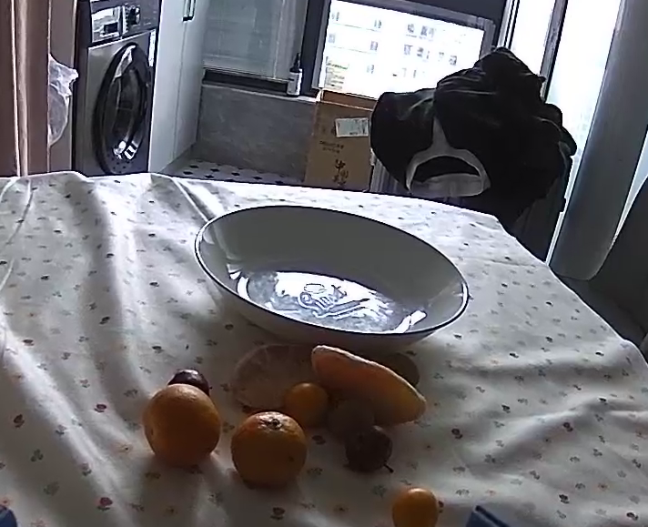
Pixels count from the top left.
Between the spot at (318, 346) and the spot at (440, 165), how much farther out is the latter? Use meters.
1.05
What is the depth value of the spot at (46, 400)? Use meters.
0.34
Can you tell me whether the spot at (262, 387) or the spot at (245, 258) is closer to the camera?
spot at (262, 387)
